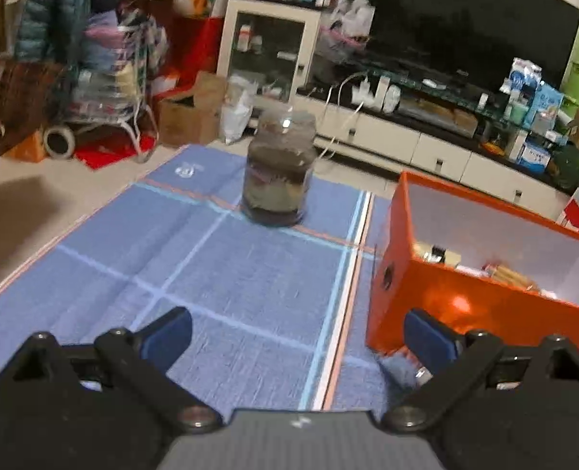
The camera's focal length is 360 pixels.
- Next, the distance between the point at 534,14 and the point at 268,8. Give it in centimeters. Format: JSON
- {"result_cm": 127.8}
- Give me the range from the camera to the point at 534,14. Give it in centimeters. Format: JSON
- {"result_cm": 113.9}
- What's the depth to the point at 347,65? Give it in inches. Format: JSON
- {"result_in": 58.5}
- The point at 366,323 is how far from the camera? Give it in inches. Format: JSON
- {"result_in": 12.6}
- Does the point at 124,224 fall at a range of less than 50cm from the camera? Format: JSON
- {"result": true}
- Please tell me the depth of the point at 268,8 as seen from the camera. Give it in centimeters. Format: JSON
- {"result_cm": 141.6}
